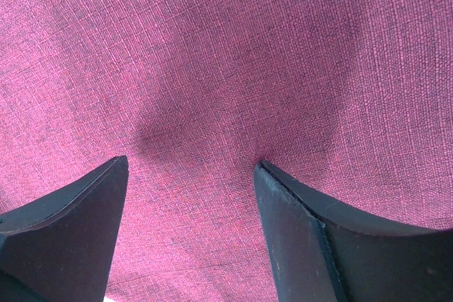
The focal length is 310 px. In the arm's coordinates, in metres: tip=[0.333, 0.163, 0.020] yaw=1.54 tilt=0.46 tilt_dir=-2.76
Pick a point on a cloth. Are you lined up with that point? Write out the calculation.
Cloth: pixel (204, 66)
Going straight down, the gripper lands at: (194, 158)
Error right in the image ≈ 0.006 m
Error up in the image ≈ 0.047 m
Image right, in the arm's axes = (cos(yaw), sin(yaw)) = (cos(1.54), sin(1.54)) = (0.031, 1.000)
Image up, in the arm's axes = (-sin(yaw), cos(yaw)) = (-1.000, 0.031)
Move = error right × image right + error up × image up = 0.006 × (0.031, 1.000) + 0.047 × (-1.000, 0.031) = (-0.047, 0.007) m
Goal = tip + move = (0.333, 0.163) + (-0.047, 0.007) = (0.286, 0.170) m
Distance to move = √((-0.047)² + 0.007²) = 0.048 m
Lined up (within 0.02 m)? 0.048 ≥ 0.02, so no
